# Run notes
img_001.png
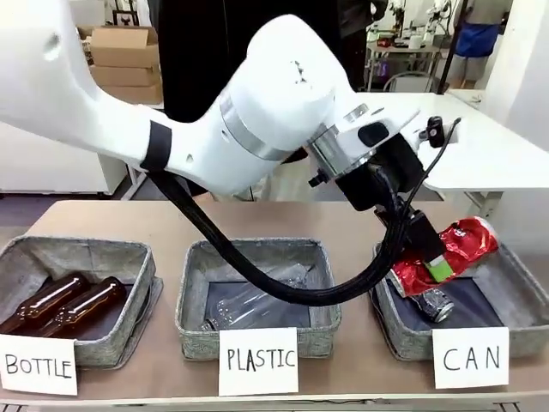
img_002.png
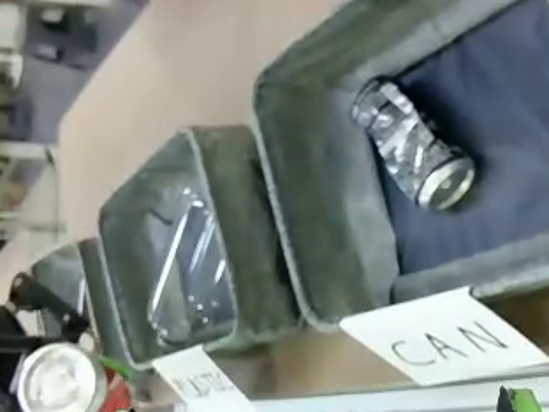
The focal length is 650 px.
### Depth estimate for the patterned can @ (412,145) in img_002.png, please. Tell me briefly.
It's 46.4 cm away.

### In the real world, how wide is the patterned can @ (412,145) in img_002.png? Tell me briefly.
roughly 5.1 cm

